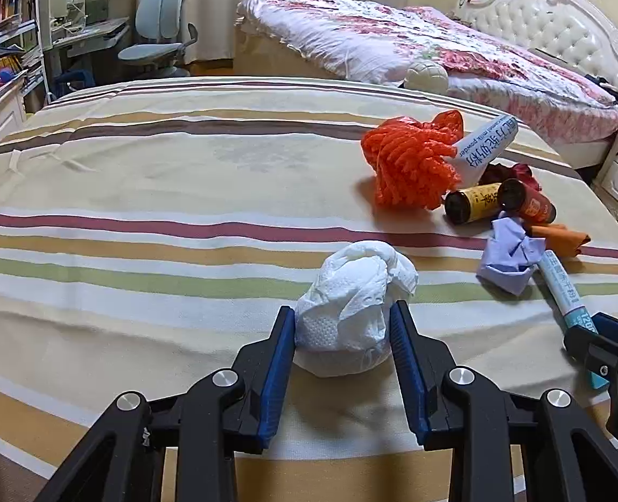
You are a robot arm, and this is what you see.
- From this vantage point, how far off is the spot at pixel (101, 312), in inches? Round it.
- 5 inches
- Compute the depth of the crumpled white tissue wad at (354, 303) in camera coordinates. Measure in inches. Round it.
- 4 inches
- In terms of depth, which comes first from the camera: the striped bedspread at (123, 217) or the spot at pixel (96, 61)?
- the striped bedspread at (123, 217)
